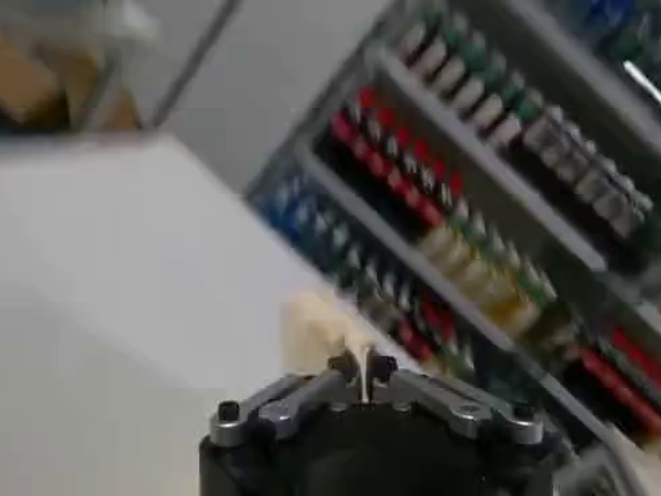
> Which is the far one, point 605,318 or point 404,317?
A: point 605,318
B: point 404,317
B: point 404,317
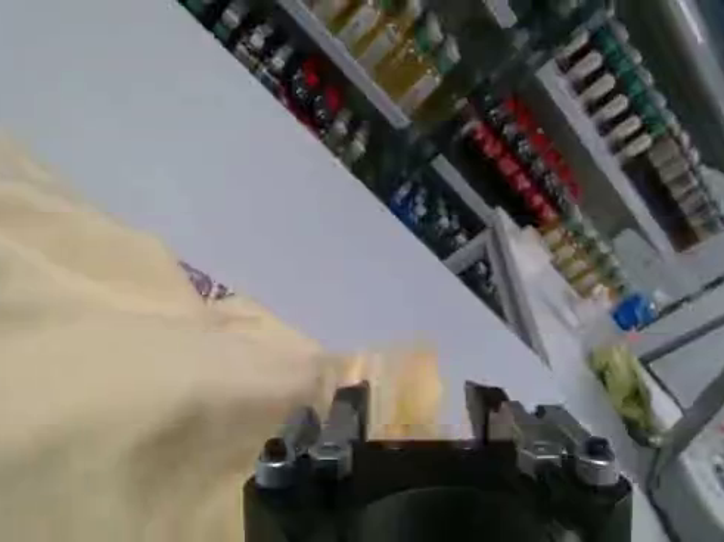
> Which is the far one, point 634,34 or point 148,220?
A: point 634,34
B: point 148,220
A: point 634,34
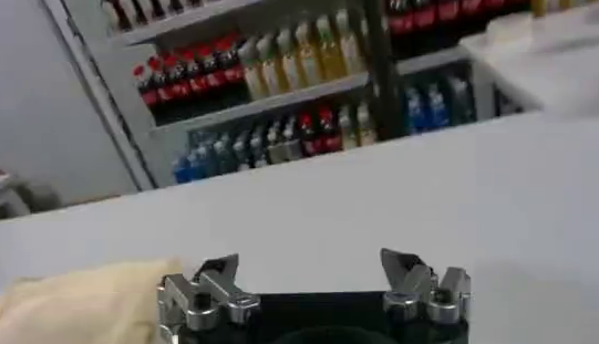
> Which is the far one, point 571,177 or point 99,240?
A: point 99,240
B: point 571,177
A: point 99,240
